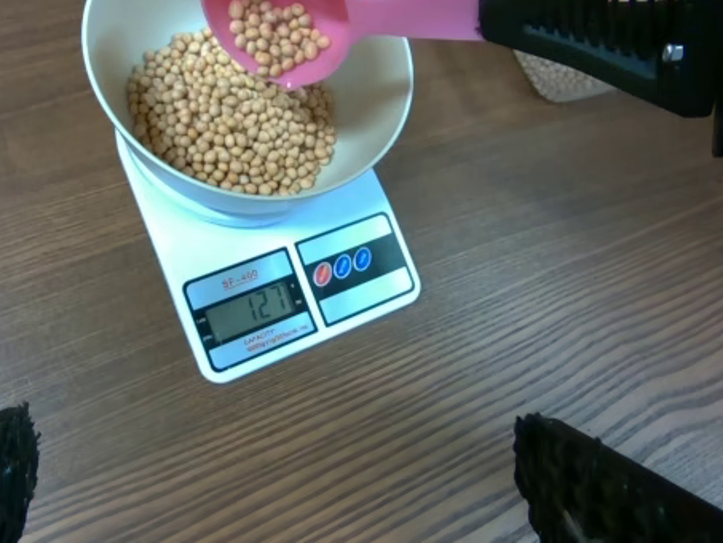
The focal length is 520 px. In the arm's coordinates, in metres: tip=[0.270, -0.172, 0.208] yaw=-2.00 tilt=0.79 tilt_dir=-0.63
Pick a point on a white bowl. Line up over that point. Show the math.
White bowl: pixel (144, 7)
Where the gripper would land: (212, 427)
Error right in the picture ≈ -0.053 m
Error up in the picture ≈ 0.221 m
Picture right, in the arm's axes = (cos(yaw), sin(yaw)) = (cos(-2.00), sin(-2.00)) = (-0.416, -0.909)
Picture up, in the arm's axes = (-sin(yaw), cos(yaw)) = (0.909, -0.416)
Move = error right * picture right + error up * picture up = -0.053 * (-0.416, -0.909) + 0.221 * (0.909, -0.416) = (0.223, -0.044) m
Goal = tip + move = (0.270, -0.172) + (0.223, -0.044) = (0.493, -0.216) m
Distance to move = sqrt(0.223^2 + (-0.044)^2) = 0.227 m
Lined up before moving (within 0.02 m)? 0.227 >= 0.02, so no
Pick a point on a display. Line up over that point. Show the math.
Display: pixel (260, 305)
Where the gripper would land: (212, 427)
Error right in the picture ≈ 0.025 m
Error up in the picture ≈ 0.070 m
Picture right, in the arm's axes = (cos(yaw), sin(yaw)) = (cos(-2.00), sin(-2.00)) = (-0.416, -0.909)
Picture up, in the arm's axes = (-sin(yaw), cos(yaw)) = (0.909, -0.416)
Move = error right * picture right + error up * picture up = 0.025 * (-0.416, -0.909) + 0.070 * (0.909, -0.416) = (0.053, -0.052) m
Goal = tip + move = (0.270, -0.172) + (0.053, -0.052) = (0.323, -0.224) m
Distance to move = sqrt(0.053^2 + (-0.052)^2) = 0.074 m
Lined up before moving (within 0.02 m)? 0.074 >= 0.02, so no
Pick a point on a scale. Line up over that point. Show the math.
Scale: pixel (281, 280)
Where the gripper would land: (212, 427)
Error right in the picture ≈ 0.037 m
Error up in the picture ≈ 0.085 m
Picture right, in the arm's axes = (cos(yaw), sin(yaw)) = (cos(-2.00), sin(-2.00)) = (-0.416, -0.909)
Picture up, in the arm's axes = (-sin(yaw), cos(yaw)) = (0.909, -0.416)
Move = error right * picture right + error up * picture up = 0.037 * (-0.416, -0.909) + 0.085 * (0.909, -0.416) = (0.062, -0.069) m
Goal = tip + move = (0.270, -0.172) + (0.062, -0.069) = (0.332, -0.241) m
Distance to move = sqrt(0.062^2 + (-0.069)^2) = 0.093 m
Lined up before moving (within 0.02 m)? 0.093 >= 0.02, so no
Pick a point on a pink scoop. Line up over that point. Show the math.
Pink scoop: pixel (434, 15)
Where the gripper would land: (212, 427)
Error right in the picture ≈ 0.067 m
Error up in the picture ≈ 0.152 m
Picture right, in the arm's axes = (cos(yaw), sin(yaw)) = (cos(-2.00), sin(-2.00)) = (-0.416, -0.909)
Picture up, in the arm's axes = (-sin(yaw), cos(yaw)) = (0.909, -0.416)
Move = error right * picture right + error up * picture up = 0.067 * (-0.416, -0.909) + 0.152 * (0.909, -0.416) = (0.110, -0.124) m
Goal = tip + move = (0.270, -0.172) + (0.110, -0.124) = (0.380, -0.296) m
Distance to move = sqrt(0.110^2 + (-0.124)^2) = 0.166 m
Lined up before moving (within 0.02 m)? 0.166 >= 0.02, so no
